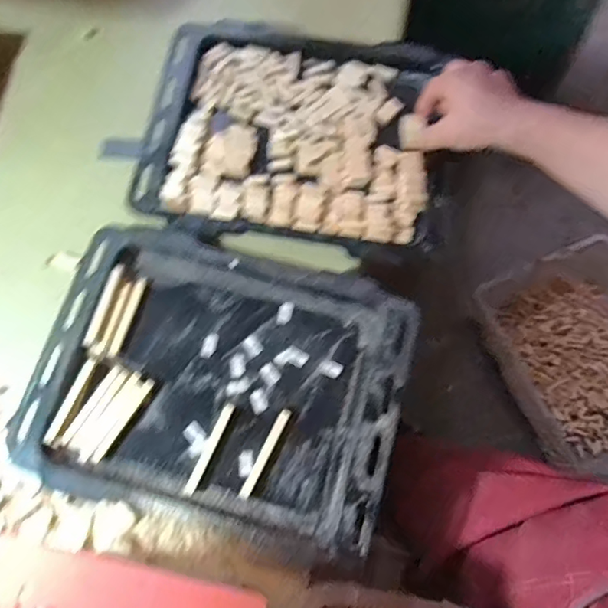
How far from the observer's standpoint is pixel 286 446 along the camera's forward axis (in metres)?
0.501

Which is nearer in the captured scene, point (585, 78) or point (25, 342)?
point (25, 342)

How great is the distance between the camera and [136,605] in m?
0.351

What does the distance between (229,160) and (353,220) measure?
6.25 inches

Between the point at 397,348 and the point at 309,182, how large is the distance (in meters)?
0.207

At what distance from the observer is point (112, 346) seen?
523mm

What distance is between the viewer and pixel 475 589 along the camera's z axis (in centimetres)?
48.8

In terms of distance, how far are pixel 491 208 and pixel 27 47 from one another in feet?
3.051

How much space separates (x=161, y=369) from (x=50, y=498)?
0.509 feet

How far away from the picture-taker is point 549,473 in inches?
21.46

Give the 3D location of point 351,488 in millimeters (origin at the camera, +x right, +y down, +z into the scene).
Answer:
(44, 168, 468)

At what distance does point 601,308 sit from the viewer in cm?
117.5

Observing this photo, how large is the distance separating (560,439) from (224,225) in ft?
3.132

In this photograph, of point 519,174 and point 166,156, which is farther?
point 519,174

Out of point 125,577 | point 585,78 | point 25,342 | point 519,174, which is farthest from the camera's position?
point 585,78

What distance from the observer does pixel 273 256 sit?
54.9cm

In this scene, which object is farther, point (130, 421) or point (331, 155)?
point (331, 155)

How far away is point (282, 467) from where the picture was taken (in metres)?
0.495

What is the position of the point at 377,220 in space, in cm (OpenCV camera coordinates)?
(7.7, -8.8, 54.1)

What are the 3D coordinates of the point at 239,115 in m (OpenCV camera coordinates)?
(-0.076, -0.222, 0.602)

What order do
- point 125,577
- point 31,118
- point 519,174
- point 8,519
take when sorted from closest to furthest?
point 125,577
point 8,519
point 31,118
point 519,174

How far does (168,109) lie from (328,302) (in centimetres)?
29.8

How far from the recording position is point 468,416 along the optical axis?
1.170m
